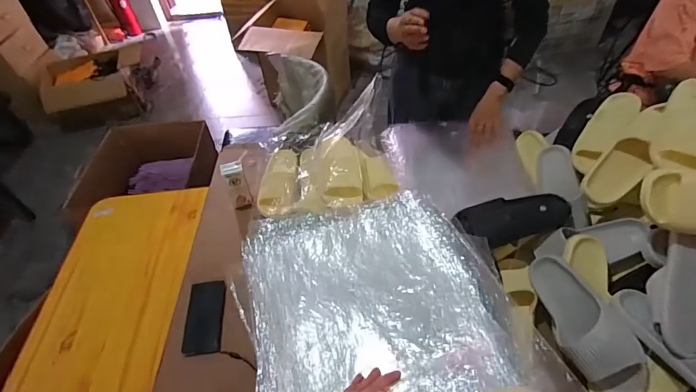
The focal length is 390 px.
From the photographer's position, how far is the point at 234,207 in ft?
3.591

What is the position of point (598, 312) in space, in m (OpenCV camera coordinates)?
(0.459, 0.213, 0.719)

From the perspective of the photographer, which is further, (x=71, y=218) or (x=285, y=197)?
(x=71, y=218)

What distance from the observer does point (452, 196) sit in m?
1.012

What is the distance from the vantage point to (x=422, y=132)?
4.185 ft

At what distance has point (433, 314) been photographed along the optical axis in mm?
575

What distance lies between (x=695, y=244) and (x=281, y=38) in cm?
211.3

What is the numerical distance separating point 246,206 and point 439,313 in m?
0.686

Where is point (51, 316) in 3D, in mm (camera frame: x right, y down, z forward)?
(-687, 279, 909)

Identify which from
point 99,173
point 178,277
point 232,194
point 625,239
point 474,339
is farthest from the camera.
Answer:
point 99,173

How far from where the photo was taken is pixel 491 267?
64.0 centimetres

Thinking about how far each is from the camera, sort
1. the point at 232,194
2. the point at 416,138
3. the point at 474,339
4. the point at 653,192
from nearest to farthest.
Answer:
the point at 474,339 → the point at 653,192 → the point at 232,194 → the point at 416,138

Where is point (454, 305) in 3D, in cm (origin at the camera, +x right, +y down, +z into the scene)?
(15.8, 16.1, 58.1)

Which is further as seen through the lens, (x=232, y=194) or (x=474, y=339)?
(x=232, y=194)

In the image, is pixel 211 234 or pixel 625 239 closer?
pixel 625 239

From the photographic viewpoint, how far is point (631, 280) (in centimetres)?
78.6

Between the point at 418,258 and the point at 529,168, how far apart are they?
2.063 ft

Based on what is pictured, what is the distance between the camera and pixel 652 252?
2.487 feet

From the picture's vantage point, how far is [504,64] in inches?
47.04

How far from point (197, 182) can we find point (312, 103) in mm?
552

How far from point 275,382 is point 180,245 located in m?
0.658

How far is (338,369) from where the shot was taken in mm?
533

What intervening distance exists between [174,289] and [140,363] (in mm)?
172
